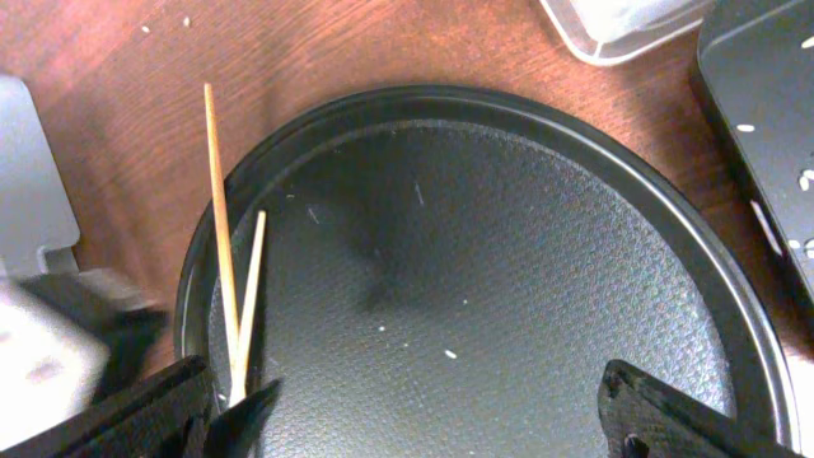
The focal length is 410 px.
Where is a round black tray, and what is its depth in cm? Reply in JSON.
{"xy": [492, 258], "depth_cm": 22.9}
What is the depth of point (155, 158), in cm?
32.4
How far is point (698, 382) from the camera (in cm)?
19.7
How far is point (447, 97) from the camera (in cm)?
21.5
